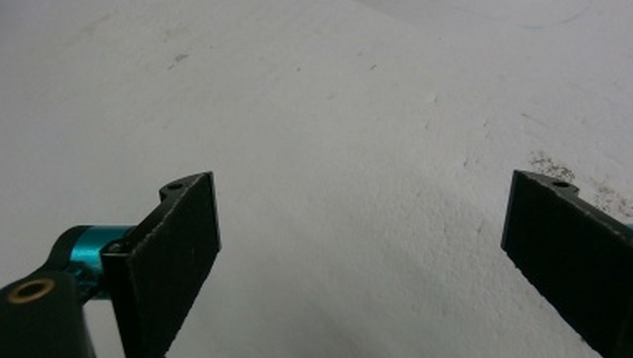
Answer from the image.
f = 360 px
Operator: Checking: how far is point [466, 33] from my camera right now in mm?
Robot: 215
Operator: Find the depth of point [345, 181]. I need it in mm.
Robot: 167
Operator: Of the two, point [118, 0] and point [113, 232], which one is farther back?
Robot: point [118, 0]
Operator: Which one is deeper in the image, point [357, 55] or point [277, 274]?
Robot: point [357, 55]
